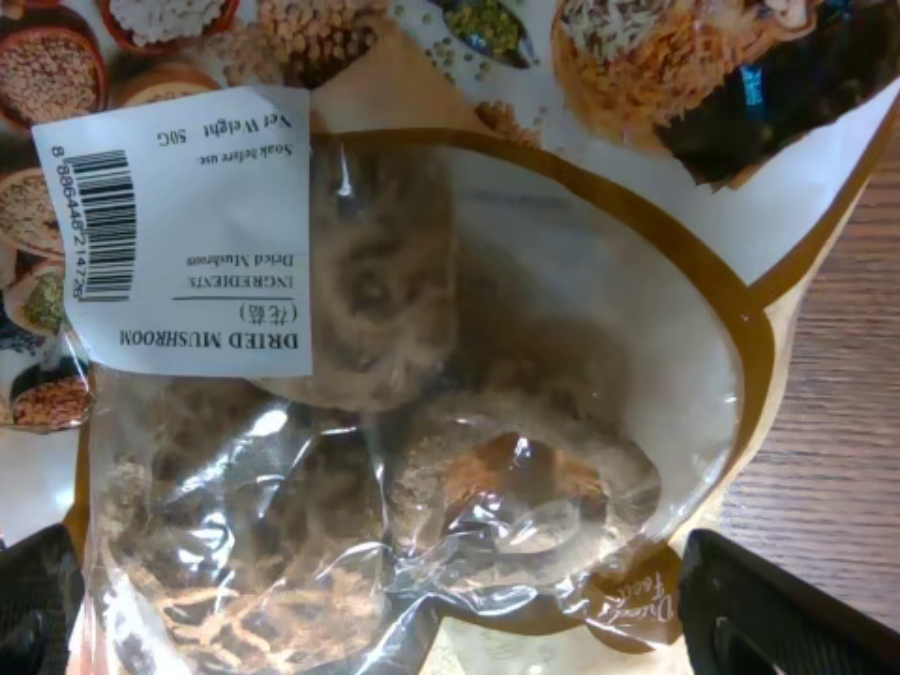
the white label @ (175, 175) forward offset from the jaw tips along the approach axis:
1.9 cm.
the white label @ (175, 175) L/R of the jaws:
Left.
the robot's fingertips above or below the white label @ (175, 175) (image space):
Below.
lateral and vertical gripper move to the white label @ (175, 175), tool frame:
3.0 cm left, 5.5 cm up.
